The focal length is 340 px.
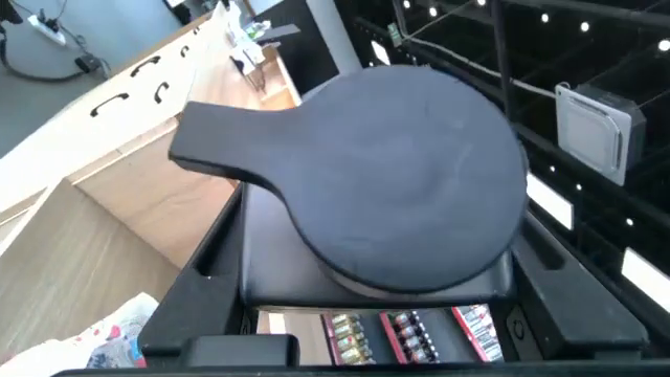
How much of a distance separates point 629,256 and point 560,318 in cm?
528.2

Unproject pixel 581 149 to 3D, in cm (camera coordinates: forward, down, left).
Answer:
(381.5, -41.2, -277.5)

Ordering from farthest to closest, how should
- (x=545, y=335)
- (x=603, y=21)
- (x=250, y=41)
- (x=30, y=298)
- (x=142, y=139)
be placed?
(x=603, y=21), (x=250, y=41), (x=142, y=139), (x=30, y=298), (x=545, y=335)

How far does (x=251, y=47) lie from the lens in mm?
1748

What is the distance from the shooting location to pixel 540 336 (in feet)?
0.236

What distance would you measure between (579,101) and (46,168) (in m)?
4.289

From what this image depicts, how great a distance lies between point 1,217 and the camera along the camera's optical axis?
26.67 inches

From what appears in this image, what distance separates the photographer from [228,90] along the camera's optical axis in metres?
1.117

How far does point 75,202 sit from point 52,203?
48 mm

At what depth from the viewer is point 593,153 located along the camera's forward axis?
12.124 feet

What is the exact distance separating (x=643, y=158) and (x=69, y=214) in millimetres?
4641

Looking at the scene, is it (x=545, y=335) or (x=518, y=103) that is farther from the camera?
(x=518, y=103)

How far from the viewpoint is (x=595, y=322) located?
6.6 centimetres

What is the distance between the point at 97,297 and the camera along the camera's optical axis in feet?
1.959

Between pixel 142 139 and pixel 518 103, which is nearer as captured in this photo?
pixel 142 139

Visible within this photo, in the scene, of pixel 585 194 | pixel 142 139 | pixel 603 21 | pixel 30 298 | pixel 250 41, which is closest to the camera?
pixel 30 298

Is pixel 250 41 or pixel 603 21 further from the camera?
pixel 603 21

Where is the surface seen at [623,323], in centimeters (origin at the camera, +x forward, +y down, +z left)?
(6.5, 2.7, -5.6)

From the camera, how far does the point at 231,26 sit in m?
1.774

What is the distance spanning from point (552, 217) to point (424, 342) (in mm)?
5144

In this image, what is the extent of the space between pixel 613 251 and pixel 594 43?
2.651 meters

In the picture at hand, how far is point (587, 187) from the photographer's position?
4173mm

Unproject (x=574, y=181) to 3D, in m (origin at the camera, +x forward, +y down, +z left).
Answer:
(4.395, -0.053, -3.101)
